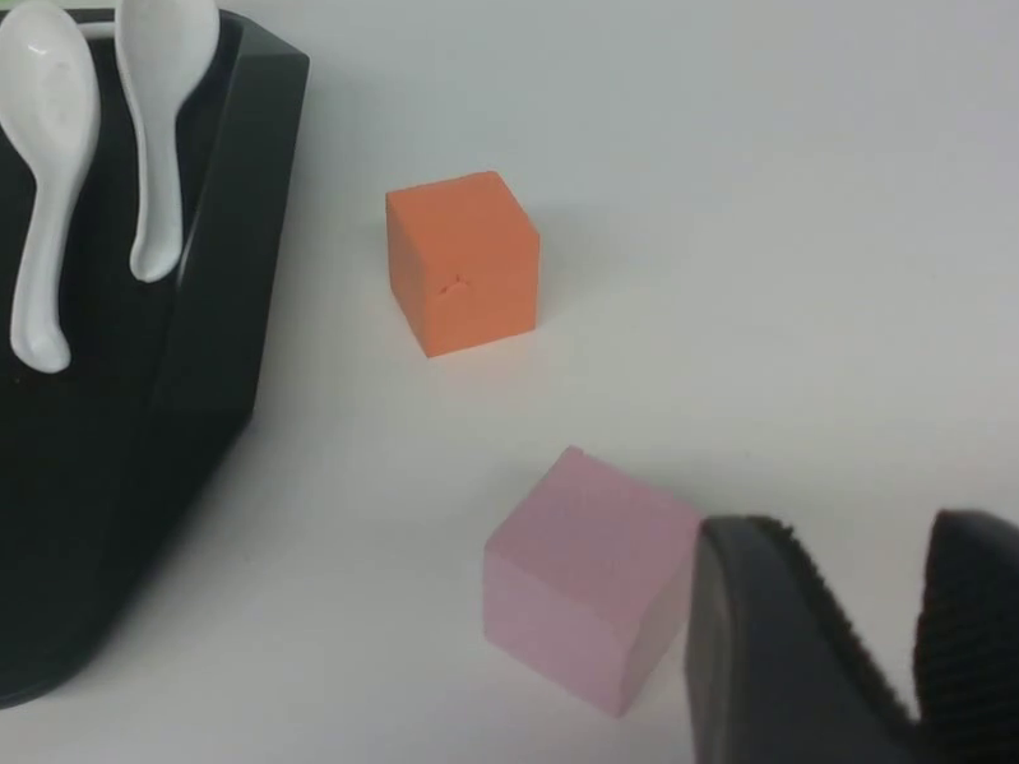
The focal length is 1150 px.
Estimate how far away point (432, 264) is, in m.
0.293
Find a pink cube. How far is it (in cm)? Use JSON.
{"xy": [583, 574], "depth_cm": 22.2}
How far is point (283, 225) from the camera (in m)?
0.370
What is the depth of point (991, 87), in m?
0.402
